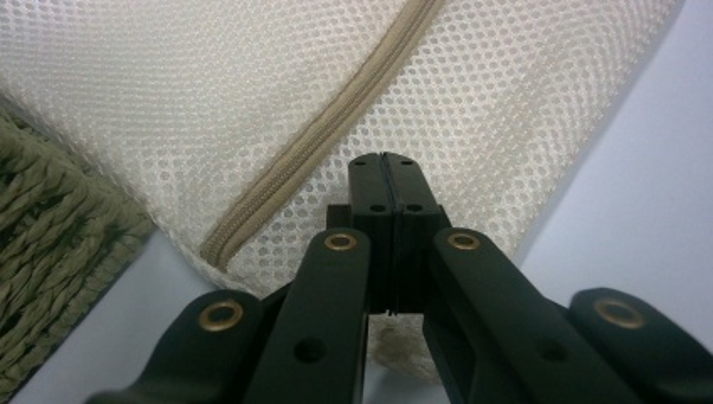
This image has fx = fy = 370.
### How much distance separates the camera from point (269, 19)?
Approximately 13.0 cm.

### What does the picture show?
A black gripper is over a whitish mesh bag with a tan zipper, next to a woven greenish-brown object on a pale surface.

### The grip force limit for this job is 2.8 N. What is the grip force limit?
2.8 N

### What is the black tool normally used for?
Gripping and picking up objects

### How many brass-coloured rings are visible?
There are four brass-coloured rings.

